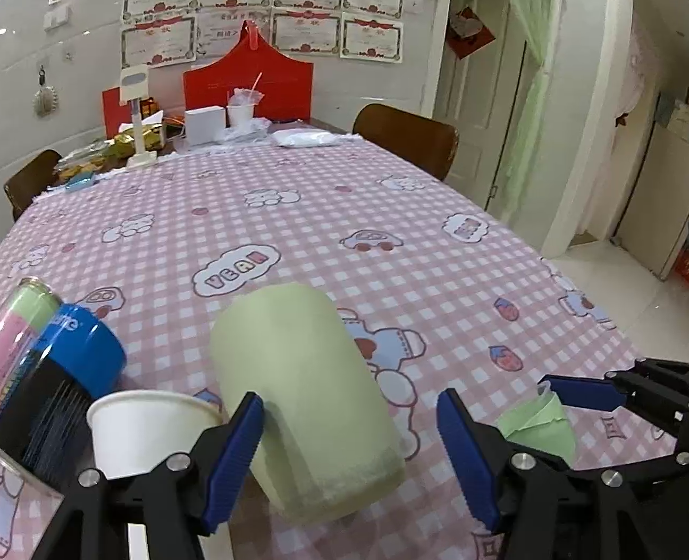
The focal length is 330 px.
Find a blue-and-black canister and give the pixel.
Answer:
(57, 377)

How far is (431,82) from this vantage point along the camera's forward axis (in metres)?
1.301

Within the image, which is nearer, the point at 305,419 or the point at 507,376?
the point at 305,419

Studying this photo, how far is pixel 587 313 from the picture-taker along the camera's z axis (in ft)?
0.975

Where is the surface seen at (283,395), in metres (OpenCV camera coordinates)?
(-0.025, 0.045, 0.123)

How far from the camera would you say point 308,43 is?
3.313 feet

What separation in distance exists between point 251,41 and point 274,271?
0.875 meters

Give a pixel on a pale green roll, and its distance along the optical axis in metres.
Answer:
(304, 399), 0.121 metres

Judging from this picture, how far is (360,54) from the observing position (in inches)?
43.68

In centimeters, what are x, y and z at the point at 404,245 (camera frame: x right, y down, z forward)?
(6.7, -3.9, 36.4)

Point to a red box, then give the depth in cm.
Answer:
(246,81), 84.4 cm

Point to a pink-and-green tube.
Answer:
(1, 351)

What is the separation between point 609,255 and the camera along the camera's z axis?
2.195m

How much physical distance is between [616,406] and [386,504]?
0.456ft

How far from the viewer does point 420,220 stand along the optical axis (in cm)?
41.9

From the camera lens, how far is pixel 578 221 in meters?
1.862

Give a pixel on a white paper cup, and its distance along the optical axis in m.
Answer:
(150,436), 0.104 m

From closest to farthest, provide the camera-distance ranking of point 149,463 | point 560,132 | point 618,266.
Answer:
point 149,463, point 560,132, point 618,266

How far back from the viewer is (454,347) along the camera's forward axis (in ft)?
0.804

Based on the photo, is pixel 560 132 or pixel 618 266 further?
pixel 618 266

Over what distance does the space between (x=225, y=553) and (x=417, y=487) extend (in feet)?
0.362

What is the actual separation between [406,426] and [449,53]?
2.425 metres
